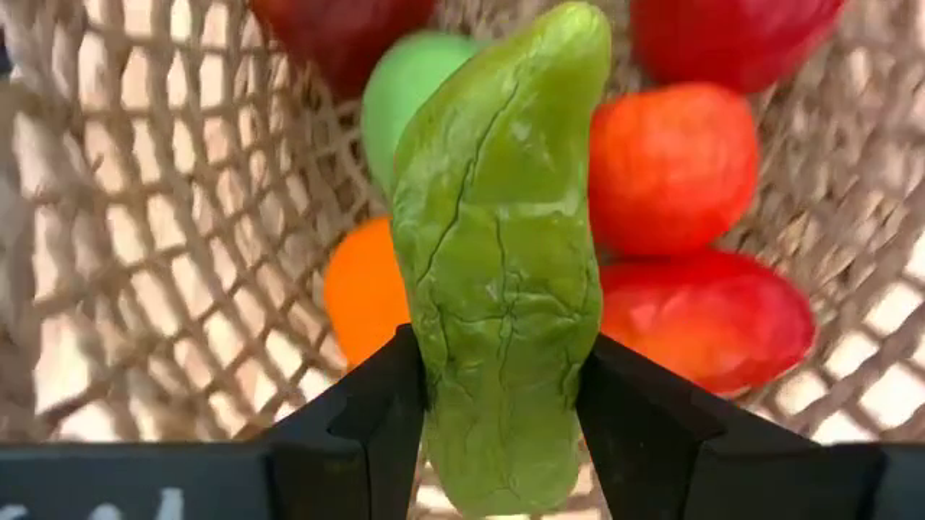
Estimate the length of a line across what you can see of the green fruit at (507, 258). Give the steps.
Real span ≈ 3.7 cm
Edge pixels: (396, 254), (596, 262)
Apparent span = sqrt((596 - 396)^2 + (262 - 254)^2) = 200 px
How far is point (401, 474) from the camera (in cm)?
7.6
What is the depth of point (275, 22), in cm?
20.5
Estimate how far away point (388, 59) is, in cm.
18.5
